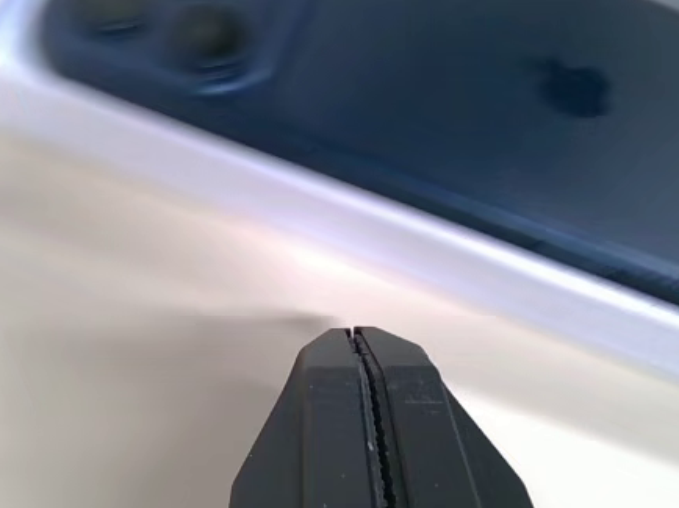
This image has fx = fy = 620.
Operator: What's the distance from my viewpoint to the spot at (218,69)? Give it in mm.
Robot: Around 102 mm.
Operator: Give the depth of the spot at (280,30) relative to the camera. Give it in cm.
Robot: Around 10.7 cm.
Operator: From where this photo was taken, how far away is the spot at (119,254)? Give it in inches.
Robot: Around 4.1 in.
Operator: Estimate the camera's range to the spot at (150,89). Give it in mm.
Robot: Around 100 mm.
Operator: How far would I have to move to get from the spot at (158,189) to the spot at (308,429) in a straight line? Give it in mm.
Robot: Around 61 mm.
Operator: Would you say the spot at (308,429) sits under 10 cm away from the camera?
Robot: Yes.
